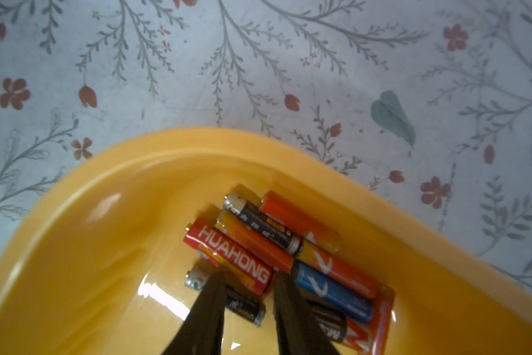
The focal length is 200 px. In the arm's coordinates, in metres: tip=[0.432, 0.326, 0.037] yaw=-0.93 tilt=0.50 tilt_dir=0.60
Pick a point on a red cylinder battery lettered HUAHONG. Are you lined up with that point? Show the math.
Red cylinder battery lettered HUAHONG: pixel (231, 257)
Where the gripper would land: (250, 285)
Offset right in the picture ≈ -0.009 m
Offset up in the picture ≈ 0.012 m
Picture right, in the arm's axes = (cos(yaw), sin(yaw)) = (cos(-0.93), sin(-0.93)) = (0.598, -0.802)
Picture up, in the arm's axes = (-sin(yaw), cos(yaw)) = (0.802, 0.598)
Move = offset right * picture right + offset up * picture up = -0.009 * (0.598, -0.802) + 0.012 * (0.802, 0.598) = (0.004, 0.014) m
Target = tip + move = (0.432, 0.326) + (0.004, 0.014) = (0.436, 0.340) m
Distance to move = sqrt(0.004^2 + 0.014^2) = 0.015 m
Lined up (within 0.02 m)? 0.015 < 0.02, so yes
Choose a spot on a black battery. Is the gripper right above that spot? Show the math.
Black battery: pixel (241, 304)
Where the gripper would land: (250, 285)
Offset right in the picture ≈ -0.004 m
Offset up in the picture ≈ -0.010 m
Picture right, in the arm's axes = (cos(yaw), sin(yaw)) = (cos(-0.93), sin(-0.93)) = (0.598, -0.802)
Picture up, in the arm's axes = (-sin(yaw), cos(yaw)) = (0.802, 0.598)
Move = offset right * picture right + offset up * picture up = -0.004 * (0.598, -0.802) + (-0.010) * (0.802, 0.598) = (-0.010, -0.003) m
Target = tip + move = (0.432, 0.326) + (-0.010, -0.003) = (0.422, 0.323) m
Distance to move = sqrt((-0.010)^2 + (-0.003)^2) = 0.010 m
Lined up (within 0.02 m)? 0.010 < 0.02, so yes
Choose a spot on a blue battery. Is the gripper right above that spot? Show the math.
Blue battery: pixel (332, 291)
Where the gripper would land: (250, 285)
Offset right in the picture ≈ 0.040 m
Offset up in the picture ≈ -0.003 m
Picture right, in the arm's axes = (cos(yaw), sin(yaw)) = (cos(-0.93), sin(-0.93)) = (0.598, -0.802)
Picture up, in the arm's axes = (-sin(yaw), cos(yaw)) = (0.802, 0.598)
Move = offset right * picture right + offset up * picture up = 0.040 * (0.598, -0.802) + (-0.003) * (0.802, 0.598) = (0.022, -0.034) m
Target = tip + move = (0.432, 0.326) + (0.022, -0.034) = (0.454, 0.292) m
Distance to move = sqrt(0.022^2 + (-0.034)^2) = 0.040 m
Lined up (within 0.02 m)? 0.040 >= 0.02, so no
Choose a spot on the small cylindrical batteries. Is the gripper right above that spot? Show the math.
Small cylindrical batteries: pixel (277, 255)
Where the gripper would land: (250, 285)
Offset right in the picture ≈ 0.013 m
Offset up in the picture ≈ 0.013 m
Picture right, in the arm's axes = (cos(yaw), sin(yaw)) = (cos(-0.93), sin(-0.93)) = (0.598, -0.802)
Picture up, in the arm's axes = (-sin(yaw), cos(yaw)) = (0.802, 0.598)
Move = offset right * picture right + offset up * picture up = 0.013 * (0.598, -0.802) + 0.013 * (0.802, 0.598) = (0.018, -0.003) m
Target = tip + move = (0.432, 0.326) + (0.018, -0.003) = (0.450, 0.323) m
Distance to move = sqrt(0.018^2 + (-0.003)^2) = 0.018 m
Lined up (within 0.02 m)? 0.018 < 0.02, so yes
